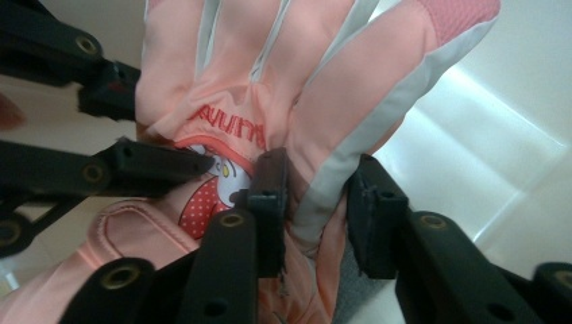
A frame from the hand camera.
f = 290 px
How far away does pixel 96,164 sit from the point where this was shot? 8.0 centimetres
please estimate depth for pixel 551,299 5.0 centimetres
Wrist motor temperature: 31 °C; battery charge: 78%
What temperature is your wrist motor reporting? My wrist motor is at 31 °C.
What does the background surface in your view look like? It is a smooth, shiny white surface.
I'd like the distance from the camera to pixel 413,146. 21.0 centimetres
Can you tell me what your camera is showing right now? Black gripper fingers are around a pink glove with pale grey trim, red lettering and a cartoon character print.
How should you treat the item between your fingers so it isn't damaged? Grip gently, don't stretch the fabric.
